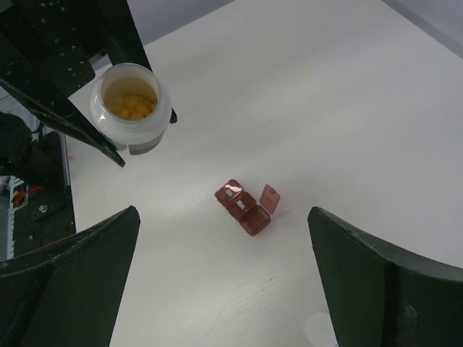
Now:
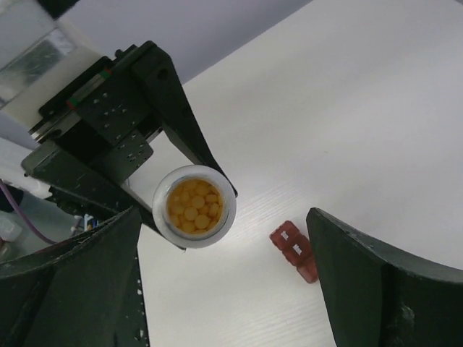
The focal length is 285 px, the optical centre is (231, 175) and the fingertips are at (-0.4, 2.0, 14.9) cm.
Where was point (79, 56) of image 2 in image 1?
out of view
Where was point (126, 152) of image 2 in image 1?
[66, 64]
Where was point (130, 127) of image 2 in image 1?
[70, 34]
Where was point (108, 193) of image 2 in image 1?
[42, 89]
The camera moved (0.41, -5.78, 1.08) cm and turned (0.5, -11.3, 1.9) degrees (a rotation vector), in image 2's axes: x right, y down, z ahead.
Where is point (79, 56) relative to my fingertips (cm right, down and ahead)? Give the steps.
Same point in image 1: out of view, so can't triangulate
Depth by eye ≈ 15.1 cm
Right of the camera ≈ -8.2 cm
Down from the camera ≈ -6.5 cm
Offset = (right, down, depth) - fingertips = (-8.2, -6.5, 15.1) - (-0.4, 2.0, 14.9) = (-7.8, -8.5, 0.2) cm
Would closing now pinch that exact spot? no
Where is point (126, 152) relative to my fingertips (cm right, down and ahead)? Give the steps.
Same point in image 1: (66, 64)
Lens distortion: small
Without the rotation = (66, 64) rotated by (-0.5, 11.3, -1.9) degrees = (131, 80)
Shift in y = 80 - 152 = -72 px
Pixels from centre = 80 - 175 = -95 px
Depth = (focal length * move down - pixels from centre * move ahead) / shift = (285 * (-5.78) - (-95) * 1.08) / (-72) = (-1647.3 - (-102.6)) / (-72) = -1544.7 / (-72) = 21.5 cm
Right of the camera = (x - centre x) * depth / focal length = (126 - 231) * 21.5 / 285 = -7.9 cm
Down from the camera = (y - centre y) * depth / focal length = (152 - 175) * 21.5 / 285 = -1.7 cm
Offset = (right, down, depth) - fingertips = (-7.9, -1.7, 21.5) - (-0.4, 2.0, 14.9) = (-7.5, -3.7, 6.6) cm
Would closing now pinch that exact spot? no
